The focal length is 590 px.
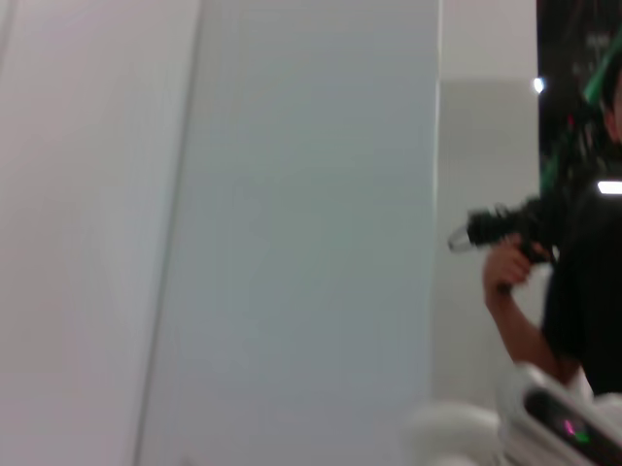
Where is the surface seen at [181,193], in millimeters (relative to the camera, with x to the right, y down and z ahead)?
(-180, -62, 869)

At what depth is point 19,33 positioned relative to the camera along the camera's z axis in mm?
567

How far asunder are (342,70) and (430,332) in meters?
0.39

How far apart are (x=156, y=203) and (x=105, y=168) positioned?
13.4 cm

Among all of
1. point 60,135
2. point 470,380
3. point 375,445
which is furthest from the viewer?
point 470,380

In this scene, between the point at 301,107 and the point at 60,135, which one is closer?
the point at 60,135

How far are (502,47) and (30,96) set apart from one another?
138.3 centimetres

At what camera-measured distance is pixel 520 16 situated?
164.6 cm

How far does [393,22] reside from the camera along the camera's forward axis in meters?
0.86

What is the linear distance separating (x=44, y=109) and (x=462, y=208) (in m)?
1.16

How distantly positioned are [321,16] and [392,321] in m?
0.46

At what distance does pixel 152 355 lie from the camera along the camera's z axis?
2.708 ft

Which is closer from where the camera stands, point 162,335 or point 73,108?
point 73,108

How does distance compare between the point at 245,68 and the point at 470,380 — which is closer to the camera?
the point at 245,68

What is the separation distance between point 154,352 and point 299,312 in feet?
0.70

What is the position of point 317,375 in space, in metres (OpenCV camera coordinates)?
(0.017, 0.184, 0.779)

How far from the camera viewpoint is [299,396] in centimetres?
77.7

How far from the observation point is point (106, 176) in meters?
0.72

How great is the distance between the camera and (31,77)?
1.923 feet

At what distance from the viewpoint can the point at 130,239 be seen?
0.78m

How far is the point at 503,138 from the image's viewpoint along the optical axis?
1.58m

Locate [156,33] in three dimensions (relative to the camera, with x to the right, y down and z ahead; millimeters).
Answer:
(-201, -277, 814)

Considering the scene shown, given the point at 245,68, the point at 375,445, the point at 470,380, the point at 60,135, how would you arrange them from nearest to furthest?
the point at 60,135 → the point at 375,445 → the point at 245,68 → the point at 470,380
